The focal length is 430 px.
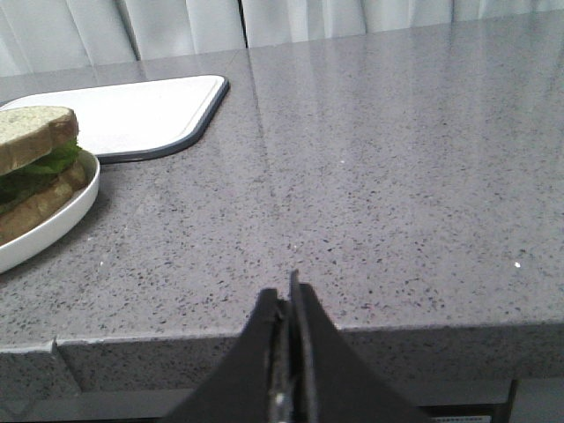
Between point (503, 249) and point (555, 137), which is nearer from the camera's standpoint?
point (503, 249)

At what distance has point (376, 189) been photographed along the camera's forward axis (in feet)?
0.956

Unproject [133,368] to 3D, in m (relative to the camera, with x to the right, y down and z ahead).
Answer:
(-0.070, 0.081, 0.211)

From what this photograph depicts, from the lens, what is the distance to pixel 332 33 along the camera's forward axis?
726 mm

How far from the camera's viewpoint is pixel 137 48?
76.6cm

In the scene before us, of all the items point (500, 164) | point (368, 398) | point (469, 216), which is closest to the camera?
point (368, 398)

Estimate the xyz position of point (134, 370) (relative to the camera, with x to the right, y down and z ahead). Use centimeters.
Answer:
(-7.0, 8.2, 21.2)

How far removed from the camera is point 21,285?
251 mm

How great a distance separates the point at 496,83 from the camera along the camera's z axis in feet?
1.436

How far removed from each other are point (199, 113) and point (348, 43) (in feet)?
1.075

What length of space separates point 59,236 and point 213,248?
0.339 feet

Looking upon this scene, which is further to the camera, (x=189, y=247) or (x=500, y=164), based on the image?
(x=500, y=164)

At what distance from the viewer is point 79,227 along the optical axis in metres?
0.297

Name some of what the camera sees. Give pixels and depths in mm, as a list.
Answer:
- bread (34,136): 284 mm
- plate (53,225): 270 mm

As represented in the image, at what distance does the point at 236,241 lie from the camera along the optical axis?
0.855 ft

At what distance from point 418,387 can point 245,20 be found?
66.0 cm

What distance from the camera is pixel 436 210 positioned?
0.861ft

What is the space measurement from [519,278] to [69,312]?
224mm
